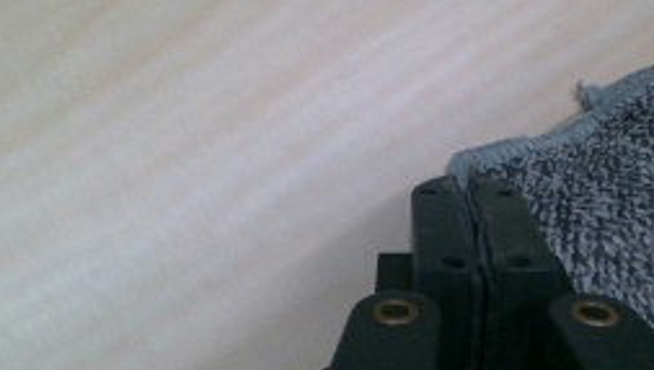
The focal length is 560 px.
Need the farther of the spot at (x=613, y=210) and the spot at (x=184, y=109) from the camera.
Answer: spot at (x=184, y=109)
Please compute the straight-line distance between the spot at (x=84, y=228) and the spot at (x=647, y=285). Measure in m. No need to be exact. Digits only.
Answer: 0.13
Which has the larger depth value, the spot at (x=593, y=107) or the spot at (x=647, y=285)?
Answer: spot at (x=593, y=107)
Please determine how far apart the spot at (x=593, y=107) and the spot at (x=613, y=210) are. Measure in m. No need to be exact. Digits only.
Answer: 0.04
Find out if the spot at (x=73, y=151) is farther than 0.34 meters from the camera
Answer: no
